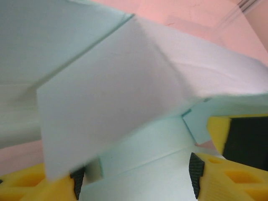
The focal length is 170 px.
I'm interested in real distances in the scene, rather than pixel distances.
The direct distance between the point at (227, 117) and the point at (188, 22) works out to 259 millimeters.
Measured from the camera, the farther of the point at (155, 133) and the point at (144, 187) is the point at (155, 133).
Out of the point at (231, 35) and the point at (83, 181), closest to the camera is the point at (83, 181).
The estimated depth of the point at (227, 117) from the camera is 152 millimeters.
In camera coordinates, the point at (230, 33) has a depth of 431 millimeters.
